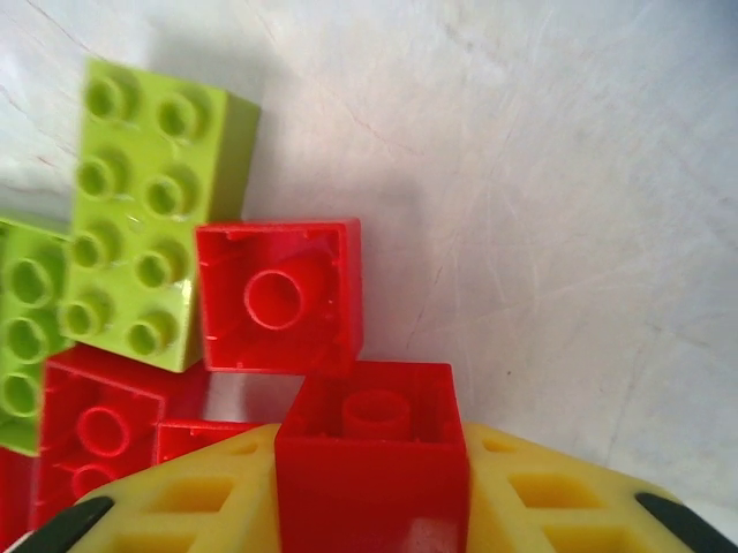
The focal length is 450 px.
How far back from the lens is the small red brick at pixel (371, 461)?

From the lens, the small red brick at pixel (371, 461) is about 7.3 cm away.

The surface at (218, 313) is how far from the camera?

The surface at (218, 313) lies at roughly 9.9 cm from the camera.

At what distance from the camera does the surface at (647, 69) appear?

Relative to the camera, the surface at (647, 69) sits at a depth of 9.5 cm.

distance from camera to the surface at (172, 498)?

From where the picture was taken, the surface at (172, 498) is about 6.9 cm away.

